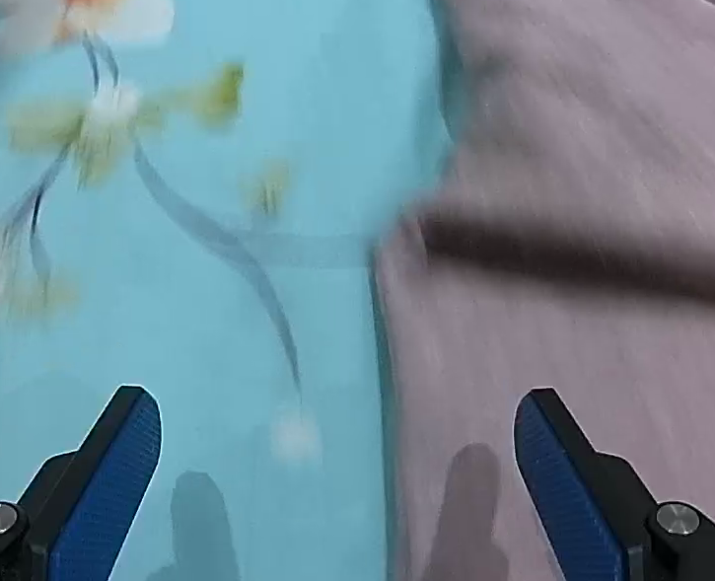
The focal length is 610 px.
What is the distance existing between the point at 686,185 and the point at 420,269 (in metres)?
0.09

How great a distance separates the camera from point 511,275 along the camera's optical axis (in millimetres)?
166

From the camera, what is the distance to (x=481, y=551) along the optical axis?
126 mm

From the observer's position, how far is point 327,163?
7.20 inches

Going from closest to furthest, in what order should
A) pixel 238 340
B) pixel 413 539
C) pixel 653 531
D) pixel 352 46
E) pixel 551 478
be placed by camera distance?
pixel 653 531 → pixel 551 478 → pixel 413 539 → pixel 238 340 → pixel 352 46

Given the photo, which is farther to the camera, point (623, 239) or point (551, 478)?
point (623, 239)

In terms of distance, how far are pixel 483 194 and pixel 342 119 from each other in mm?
54

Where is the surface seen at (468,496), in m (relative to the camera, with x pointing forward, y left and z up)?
(0.133, -0.026, -0.048)

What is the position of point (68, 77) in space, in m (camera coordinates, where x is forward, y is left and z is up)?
(0.192, 0.105, 0.075)

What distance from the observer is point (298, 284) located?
16.1 centimetres

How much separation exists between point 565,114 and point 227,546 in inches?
6.07

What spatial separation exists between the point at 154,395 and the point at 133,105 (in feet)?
0.34

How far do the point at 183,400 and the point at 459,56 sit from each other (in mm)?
153

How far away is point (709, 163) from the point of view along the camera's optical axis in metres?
0.18

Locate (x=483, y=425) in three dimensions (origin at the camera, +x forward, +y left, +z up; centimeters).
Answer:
(14.2, -3.0, -3.3)

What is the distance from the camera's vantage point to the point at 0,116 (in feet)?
0.59

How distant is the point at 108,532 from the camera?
84 millimetres

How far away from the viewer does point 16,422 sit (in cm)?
13.1

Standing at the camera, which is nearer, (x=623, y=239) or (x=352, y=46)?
(x=623, y=239)

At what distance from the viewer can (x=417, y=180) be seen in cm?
18.2

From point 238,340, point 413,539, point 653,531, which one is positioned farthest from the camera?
point 238,340

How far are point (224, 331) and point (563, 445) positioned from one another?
0.294 ft

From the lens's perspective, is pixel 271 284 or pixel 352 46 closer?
pixel 271 284
